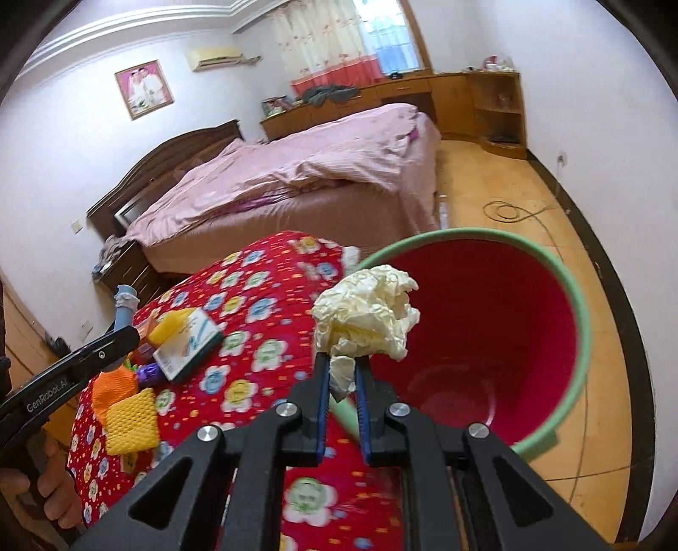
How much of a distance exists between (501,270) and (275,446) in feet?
0.935

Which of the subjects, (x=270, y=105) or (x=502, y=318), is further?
(x=270, y=105)

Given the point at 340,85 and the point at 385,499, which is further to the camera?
the point at 340,85

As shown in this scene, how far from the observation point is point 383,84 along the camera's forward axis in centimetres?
218.8

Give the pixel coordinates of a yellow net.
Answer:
(131, 420)

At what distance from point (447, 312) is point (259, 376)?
24.6 cm

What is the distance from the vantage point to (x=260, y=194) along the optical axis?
3.185 ft

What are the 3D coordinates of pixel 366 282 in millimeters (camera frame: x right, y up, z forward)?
(12, 6, 122)

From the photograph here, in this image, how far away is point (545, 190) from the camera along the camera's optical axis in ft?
4.075

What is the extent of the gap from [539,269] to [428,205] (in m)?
0.907

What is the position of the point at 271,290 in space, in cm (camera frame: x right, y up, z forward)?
(-8.7, 0.6, 32.7)

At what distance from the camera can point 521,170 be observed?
151.1 cm

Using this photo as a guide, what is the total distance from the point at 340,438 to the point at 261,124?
3.927m

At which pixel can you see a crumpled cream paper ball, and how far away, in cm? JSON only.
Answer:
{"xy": [369, 314], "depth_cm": 10.9}

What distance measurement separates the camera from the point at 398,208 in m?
0.765

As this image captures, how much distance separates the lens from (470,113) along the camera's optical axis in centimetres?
192.9

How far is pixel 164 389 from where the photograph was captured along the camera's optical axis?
26.0 cm

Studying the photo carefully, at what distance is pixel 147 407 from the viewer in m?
0.225

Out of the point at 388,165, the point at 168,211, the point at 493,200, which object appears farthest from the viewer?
the point at 168,211
